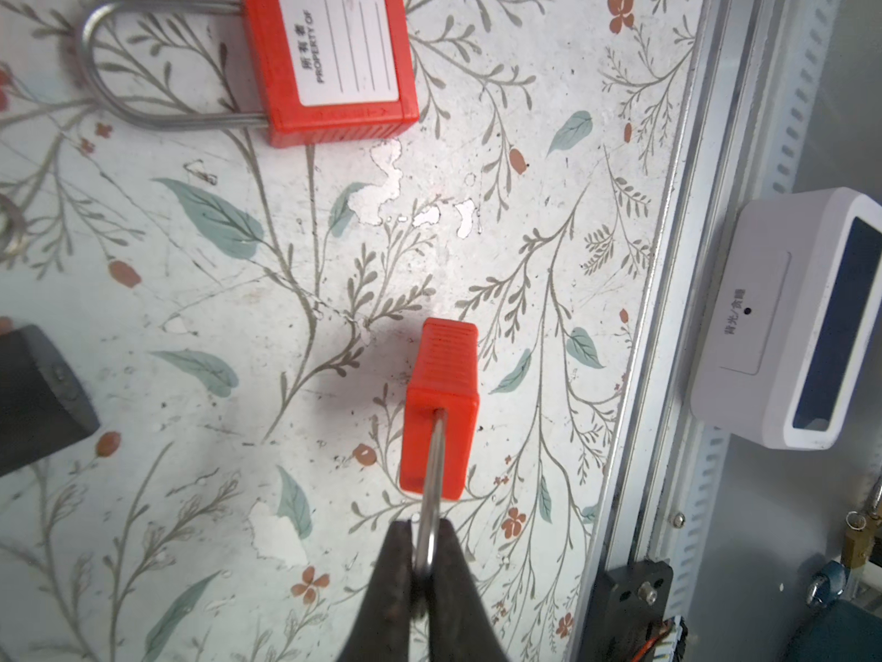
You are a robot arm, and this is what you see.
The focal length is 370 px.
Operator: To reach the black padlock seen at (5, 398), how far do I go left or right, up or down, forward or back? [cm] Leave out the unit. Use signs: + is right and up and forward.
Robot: (-10.3, 3.1, 1.6)
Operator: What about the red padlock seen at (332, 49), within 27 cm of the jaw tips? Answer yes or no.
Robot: Yes.
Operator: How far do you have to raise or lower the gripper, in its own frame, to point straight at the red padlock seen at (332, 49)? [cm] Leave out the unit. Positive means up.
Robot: 10.6
